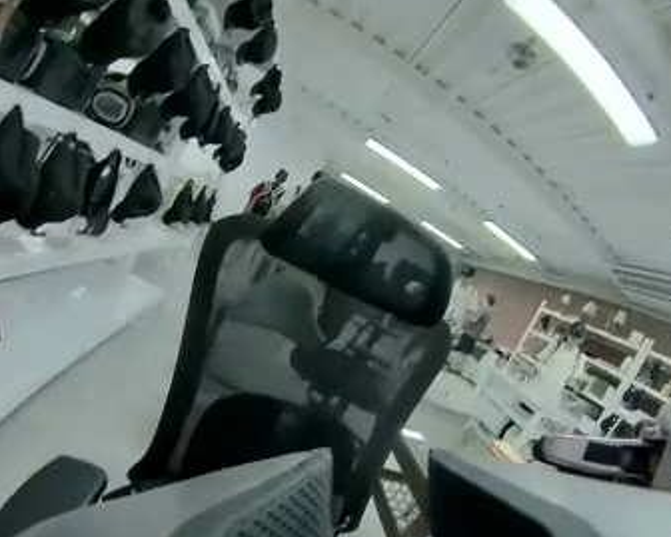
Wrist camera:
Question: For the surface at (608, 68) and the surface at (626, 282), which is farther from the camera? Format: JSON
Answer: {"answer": "surface at (626, 282)"}

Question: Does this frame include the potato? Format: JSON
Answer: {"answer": false}

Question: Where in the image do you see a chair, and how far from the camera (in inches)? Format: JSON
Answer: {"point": [324, 314], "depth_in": 22.2}

